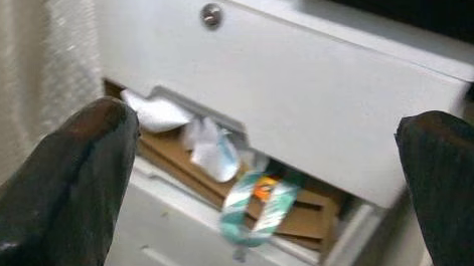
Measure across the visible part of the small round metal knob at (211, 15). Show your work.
Real size ≈ 2.3 cm
Edge pixels: (203, 7), (221, 25)
Size in the image = √((221 − 203)² + (25 − 7)²) = 25 px
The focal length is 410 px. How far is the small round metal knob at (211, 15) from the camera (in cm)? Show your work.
Distance from the camera = focal length × real size ÷ size in the image = 410 × 2.3 ÷ 25 = 37.7 cm
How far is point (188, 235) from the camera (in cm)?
55.1
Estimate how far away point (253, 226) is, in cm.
46.8
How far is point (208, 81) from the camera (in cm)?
42.2
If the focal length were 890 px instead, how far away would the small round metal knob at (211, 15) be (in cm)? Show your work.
Distance from the camera = focal length × real size ÷ size in the image = 890 × 2.3 ÷ 25 = 81.9 cm
